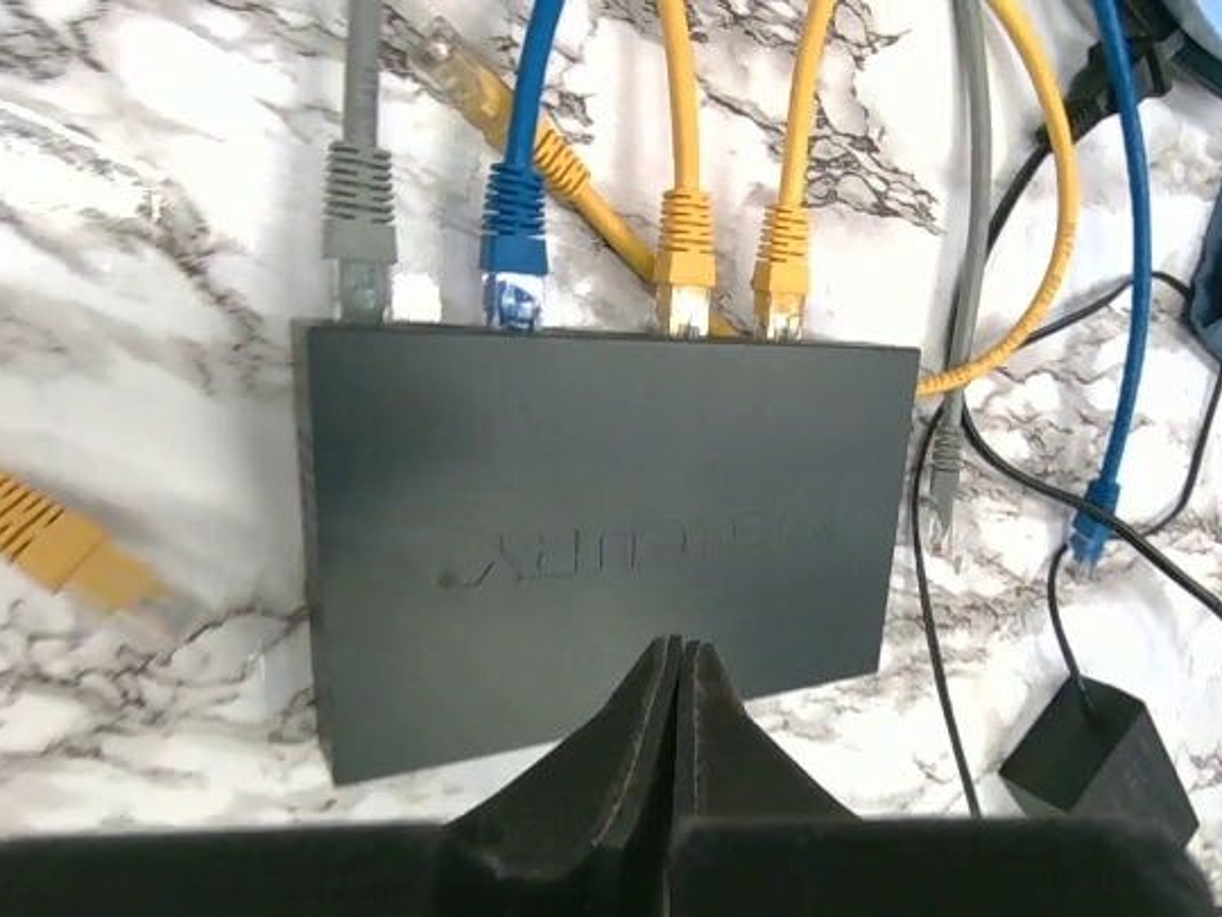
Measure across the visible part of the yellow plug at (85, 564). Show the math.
True size ≈ 1.3 cm
Opposite edges: (69, 595), (103, 532)
Apparent size = sqrt((103 - 69)^2 + (595 - 532)^2) = 72 px
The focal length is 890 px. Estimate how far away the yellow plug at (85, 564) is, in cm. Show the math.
Depth = focal length * true size / apparent size = 890 * 1.3 / 72 = 16.1 cm
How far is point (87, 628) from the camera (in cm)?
18.2
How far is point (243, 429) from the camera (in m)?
0.188
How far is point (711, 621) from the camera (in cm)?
23.5
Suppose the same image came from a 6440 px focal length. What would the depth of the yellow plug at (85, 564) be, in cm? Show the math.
Depth = focal length * true size / apparent size = 6440 * 1.3 / 72 = 116.3 cm
